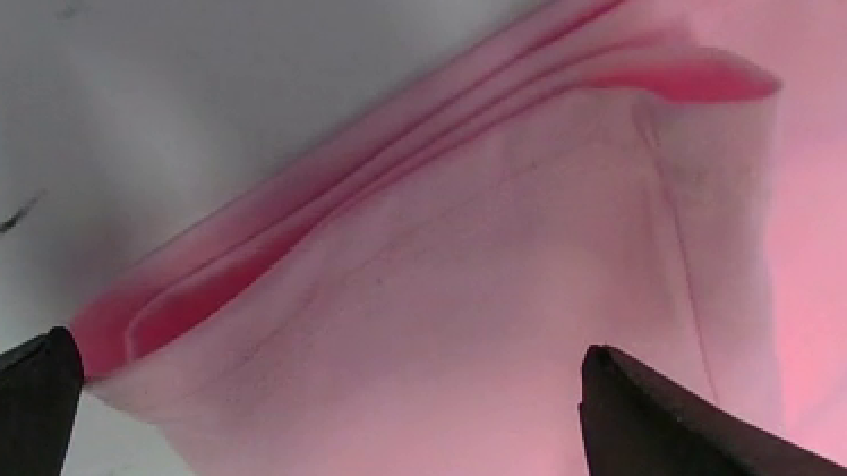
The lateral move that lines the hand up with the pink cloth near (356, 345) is 0.2 inches to the right.
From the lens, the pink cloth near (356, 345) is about 7.4 inches away.
